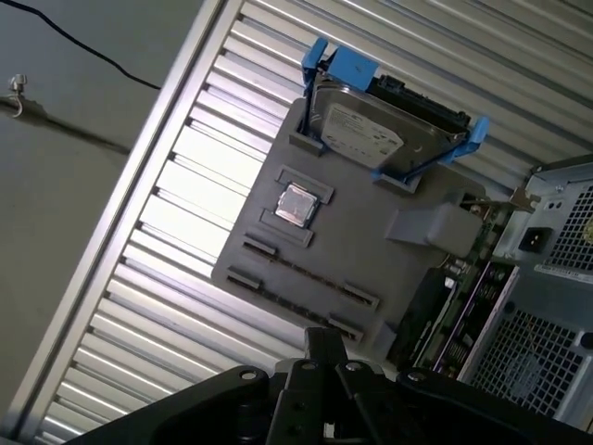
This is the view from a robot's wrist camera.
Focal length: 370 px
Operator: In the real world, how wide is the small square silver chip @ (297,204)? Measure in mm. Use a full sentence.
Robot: To fit around the small square silver chip @ (297,204), the fingers should spread 36 millimeters.
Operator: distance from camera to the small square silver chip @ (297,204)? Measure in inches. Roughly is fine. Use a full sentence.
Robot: The depth of the small square silver chip @ (297,204) is 14 inches.
